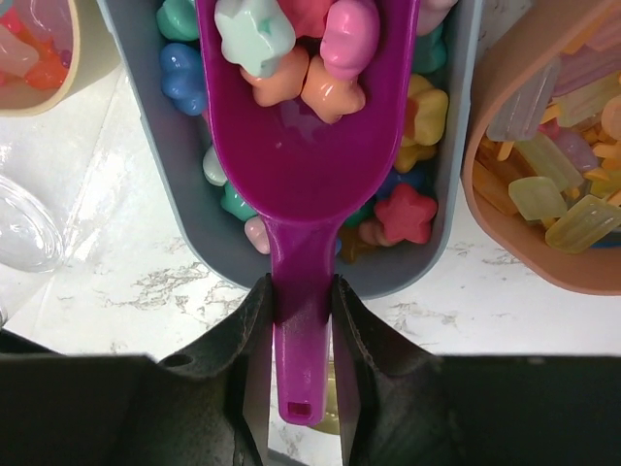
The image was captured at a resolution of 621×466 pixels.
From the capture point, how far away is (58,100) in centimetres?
12.1

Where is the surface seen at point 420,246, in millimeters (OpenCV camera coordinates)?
(43, 5, 147)

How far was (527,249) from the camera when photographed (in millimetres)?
140

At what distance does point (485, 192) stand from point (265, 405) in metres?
0.107

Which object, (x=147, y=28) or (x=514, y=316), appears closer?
(x=147, y=28)

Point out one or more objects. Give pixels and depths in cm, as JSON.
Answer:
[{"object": "purple scoop", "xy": [301, 155], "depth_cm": 12.4}]

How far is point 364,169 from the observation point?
0.117m

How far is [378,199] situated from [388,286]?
35 millimetres

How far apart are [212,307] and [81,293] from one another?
0.302 feet

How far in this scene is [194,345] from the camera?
0.282 feet

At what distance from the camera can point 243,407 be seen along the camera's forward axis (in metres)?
0.067

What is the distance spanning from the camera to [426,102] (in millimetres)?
117

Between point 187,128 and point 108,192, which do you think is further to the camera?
point 108,192

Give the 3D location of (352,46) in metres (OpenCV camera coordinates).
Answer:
(0.012, -0.052, 0.105)

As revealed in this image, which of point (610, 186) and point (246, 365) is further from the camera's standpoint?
point (610, 186)

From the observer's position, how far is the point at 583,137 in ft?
0.430

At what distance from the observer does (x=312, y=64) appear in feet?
0.384

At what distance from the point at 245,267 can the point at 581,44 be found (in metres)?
0.141
